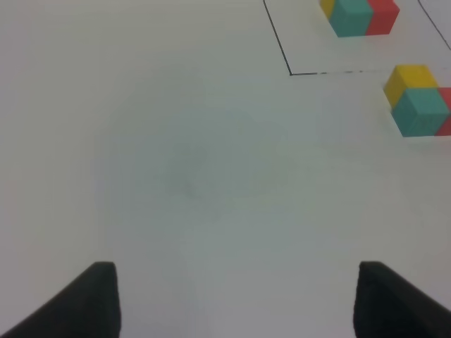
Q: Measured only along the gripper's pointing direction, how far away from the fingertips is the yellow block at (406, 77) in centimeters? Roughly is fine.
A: Approx. 39 centimeters
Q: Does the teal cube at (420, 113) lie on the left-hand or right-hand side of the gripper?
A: Right
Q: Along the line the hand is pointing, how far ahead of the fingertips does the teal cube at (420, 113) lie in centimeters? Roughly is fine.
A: Approx. 34 centimeters
